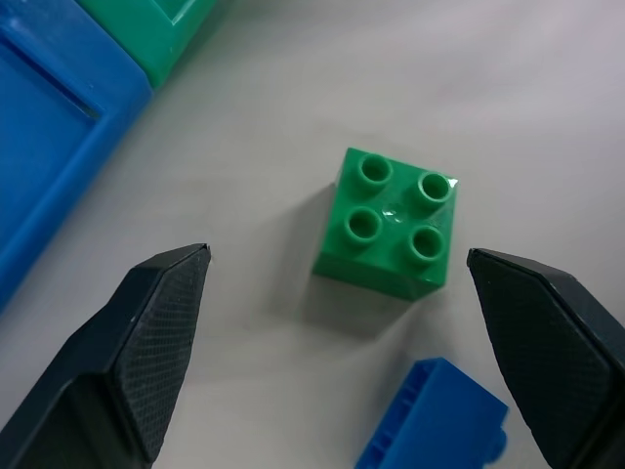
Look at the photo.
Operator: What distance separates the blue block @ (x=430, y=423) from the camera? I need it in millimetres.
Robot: 91 mm from the camera.
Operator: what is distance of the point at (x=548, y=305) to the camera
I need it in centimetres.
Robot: Depth: 6.9 cm.
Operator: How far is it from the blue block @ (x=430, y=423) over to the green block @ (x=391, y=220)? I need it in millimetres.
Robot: My estimate is 51 mm.
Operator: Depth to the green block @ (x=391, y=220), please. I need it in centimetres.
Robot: I'd estimate 10.3 cm.
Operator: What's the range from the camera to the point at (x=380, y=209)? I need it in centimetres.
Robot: It's about 10.3 cm away.
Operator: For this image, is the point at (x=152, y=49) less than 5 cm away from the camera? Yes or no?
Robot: no
